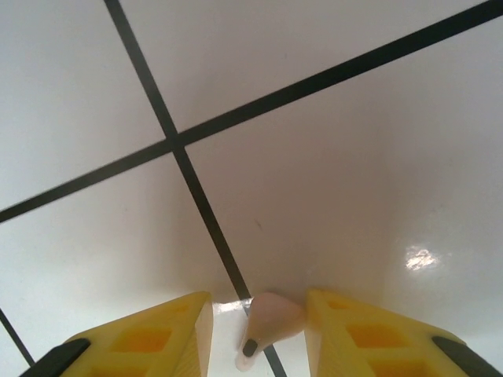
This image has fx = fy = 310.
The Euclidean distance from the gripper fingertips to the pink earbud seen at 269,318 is 0.005 metres.
